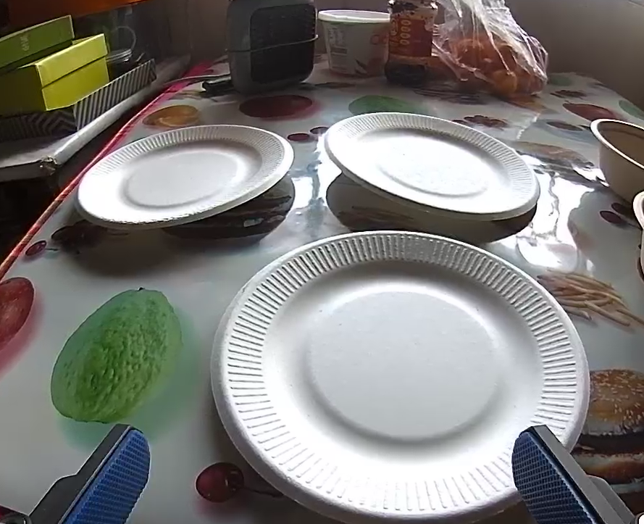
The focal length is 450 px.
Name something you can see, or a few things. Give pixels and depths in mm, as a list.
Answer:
- small grey heater [270,38]: 481 mm
- jar [411,35]: 515 mm
- white tub [352,40]: 558 mm

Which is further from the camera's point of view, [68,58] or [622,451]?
[68,58]

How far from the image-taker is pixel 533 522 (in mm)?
136

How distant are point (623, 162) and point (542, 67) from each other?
365 mm

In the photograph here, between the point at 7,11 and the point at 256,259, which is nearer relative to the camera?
the point at 256,259

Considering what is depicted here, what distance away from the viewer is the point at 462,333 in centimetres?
21.4

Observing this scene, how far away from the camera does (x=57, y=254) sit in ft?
0.911

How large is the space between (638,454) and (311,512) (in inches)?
5.89

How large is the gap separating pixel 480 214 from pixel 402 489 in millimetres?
190

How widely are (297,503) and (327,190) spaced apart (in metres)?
0.229

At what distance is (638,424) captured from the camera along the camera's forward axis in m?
0.164

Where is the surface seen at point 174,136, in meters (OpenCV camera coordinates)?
(-0.139, -0.120, 0.394)

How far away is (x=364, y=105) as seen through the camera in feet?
1.582

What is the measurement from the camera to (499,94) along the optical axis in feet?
1.806

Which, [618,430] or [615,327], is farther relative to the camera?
[615,327]

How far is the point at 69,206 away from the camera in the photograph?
1.071 ft

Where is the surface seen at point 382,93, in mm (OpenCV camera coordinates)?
(74, -211, 523)

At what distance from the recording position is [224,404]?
17.3 cm
